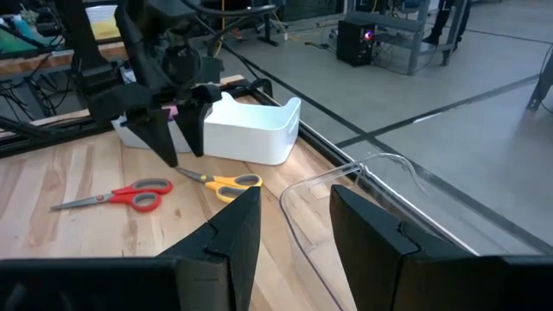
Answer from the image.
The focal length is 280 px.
### Which is further into the scene, the spot at pixel (457,75) or the spot at pixel (529,217)?
the spot at pixel (457,75)

### please estimate depth for the spot at pixel (189,99)
A rough figure will do.
0.4 meters

### Say the depth of the spot at pixel (426,135). A rough figure will do.
2.1 meters

### I'd like to know the distance between the spot at pixel (391,206) and the spot at pixel (529,217). A rough figure will do.
1.5 meters

### Where along the depth axis is the spot at pixel (159,66), counting from the camera? A rough figure will do.
0.3 meters

### What's the depth to the spot at pixel (391,206)? A rough figure will do.
0.4 meters

### For the log: distance between the spot at pixel (457,75) and the spot at pixel (41,105)? A rough figure will do.
3.5 meters

